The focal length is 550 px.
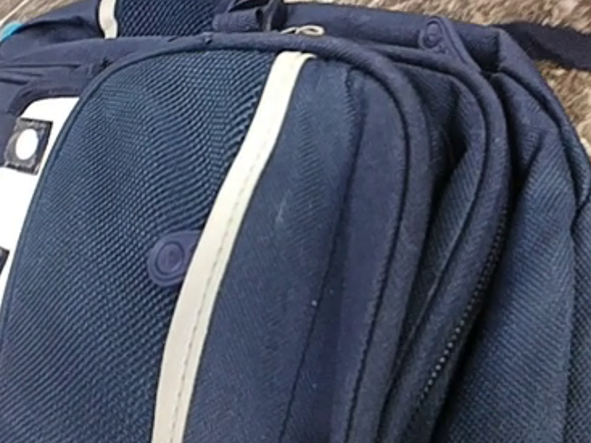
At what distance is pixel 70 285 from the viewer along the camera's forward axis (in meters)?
0.140

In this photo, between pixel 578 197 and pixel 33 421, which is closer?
pixel 578 197

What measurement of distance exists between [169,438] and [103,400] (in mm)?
21

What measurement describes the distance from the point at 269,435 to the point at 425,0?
0.864 ft

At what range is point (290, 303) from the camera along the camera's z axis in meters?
0.117

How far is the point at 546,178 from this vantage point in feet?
0.346

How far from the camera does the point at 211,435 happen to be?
4.49 inches

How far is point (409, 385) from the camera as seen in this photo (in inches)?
3.77

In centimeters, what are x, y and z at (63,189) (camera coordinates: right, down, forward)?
(-6.8, -0.9, 15.3)

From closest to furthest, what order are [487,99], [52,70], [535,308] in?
1. [535,308]
2. [487,99]
3. [52,70]

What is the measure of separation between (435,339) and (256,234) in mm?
47

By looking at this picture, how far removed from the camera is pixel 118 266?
5.40 inches

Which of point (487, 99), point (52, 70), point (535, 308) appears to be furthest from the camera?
point (52, 70)

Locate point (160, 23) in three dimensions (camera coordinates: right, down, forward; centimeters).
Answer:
(-6.6, -9.3, 24.7)

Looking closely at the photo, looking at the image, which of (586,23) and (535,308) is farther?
(586,23)

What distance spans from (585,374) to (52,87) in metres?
0.233

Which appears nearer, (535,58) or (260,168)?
(260,168)

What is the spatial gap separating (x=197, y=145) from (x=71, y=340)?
0.198ft

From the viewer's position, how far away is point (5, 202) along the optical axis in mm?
215

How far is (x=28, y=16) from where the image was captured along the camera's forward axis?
446 millimetres

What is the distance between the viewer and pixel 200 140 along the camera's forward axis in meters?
0.139

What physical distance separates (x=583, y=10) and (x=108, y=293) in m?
0.272

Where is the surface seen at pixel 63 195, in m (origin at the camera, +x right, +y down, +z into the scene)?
(-0.068, -0.007, 0.152)
